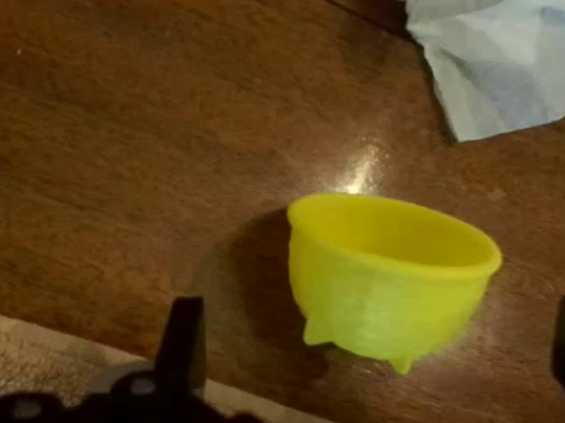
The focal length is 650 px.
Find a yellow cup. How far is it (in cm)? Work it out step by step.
Pixel: (392, 266)
Endpoints: (289, 252), (474, 309)
Span in the image = √((474 − 289)² + (309 − 252)²) = 194 px
Physical span ≈ 5.0 cm
Distance from the camera = focal length × physical span / span in the image = 650 × 5.0 / 194 = 16.8 cm
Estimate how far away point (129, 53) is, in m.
0.207
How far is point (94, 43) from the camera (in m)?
0.204
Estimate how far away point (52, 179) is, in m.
0.194
